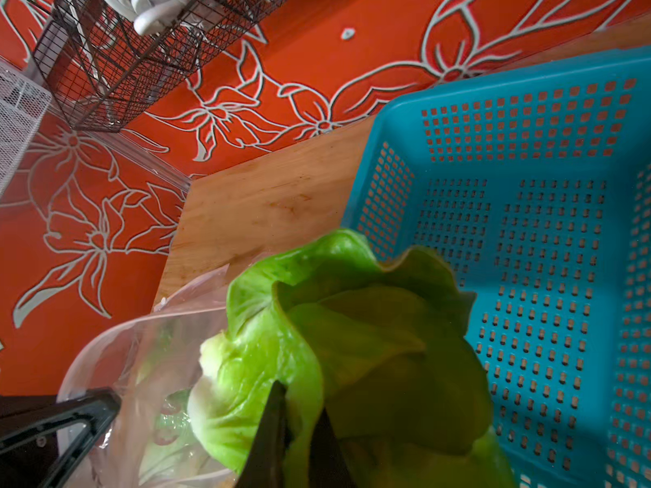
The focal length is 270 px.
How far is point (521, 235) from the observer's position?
32.8 centimetres

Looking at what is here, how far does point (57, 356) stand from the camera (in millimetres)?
539

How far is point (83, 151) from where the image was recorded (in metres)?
0.60

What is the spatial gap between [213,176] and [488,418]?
76.4 centimetres

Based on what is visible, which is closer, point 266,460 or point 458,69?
point 266,460

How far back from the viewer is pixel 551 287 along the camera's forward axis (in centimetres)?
30.0

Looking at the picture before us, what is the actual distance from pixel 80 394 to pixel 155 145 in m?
0.68

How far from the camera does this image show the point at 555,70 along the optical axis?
26.6 cm

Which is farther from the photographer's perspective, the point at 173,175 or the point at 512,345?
the point at 173,175

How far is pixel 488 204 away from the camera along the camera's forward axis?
0.36 meters

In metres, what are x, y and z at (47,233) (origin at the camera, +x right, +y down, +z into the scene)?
(-0.612, -0.021, 0.535)

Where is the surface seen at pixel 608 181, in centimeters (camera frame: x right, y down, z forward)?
(28.1, -5.9, 30.7)

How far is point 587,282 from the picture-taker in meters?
0.29

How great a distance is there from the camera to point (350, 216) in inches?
12.71

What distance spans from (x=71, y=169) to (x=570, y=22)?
92.8 centimetres

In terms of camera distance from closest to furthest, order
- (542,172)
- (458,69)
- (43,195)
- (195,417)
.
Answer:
1. (195,417)
2. (542,172)
3. (458,69)
4. (43,195)

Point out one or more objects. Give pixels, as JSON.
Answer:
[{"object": "chinese cabbage", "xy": [335, 337]}]

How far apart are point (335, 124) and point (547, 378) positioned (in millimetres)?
476
